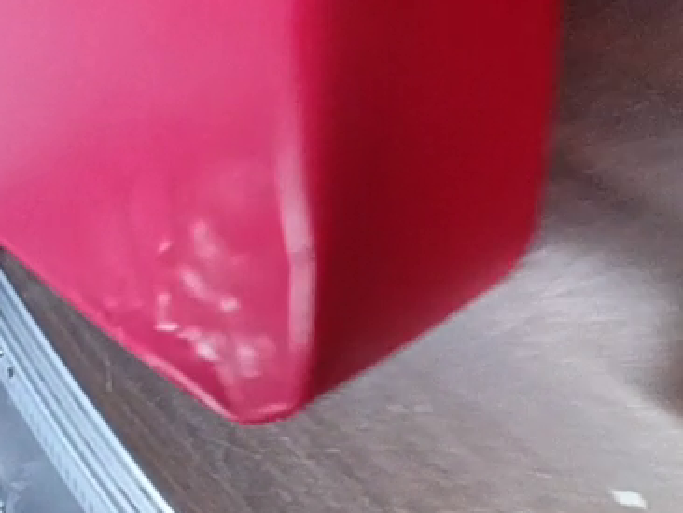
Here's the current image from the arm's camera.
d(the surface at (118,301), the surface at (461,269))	5.9 centimetres
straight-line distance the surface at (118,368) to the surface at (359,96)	24.6 centimetres
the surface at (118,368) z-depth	28.0 centimetres
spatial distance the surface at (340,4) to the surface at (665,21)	6.2 centimetres
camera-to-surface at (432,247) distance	9.2 centimetres
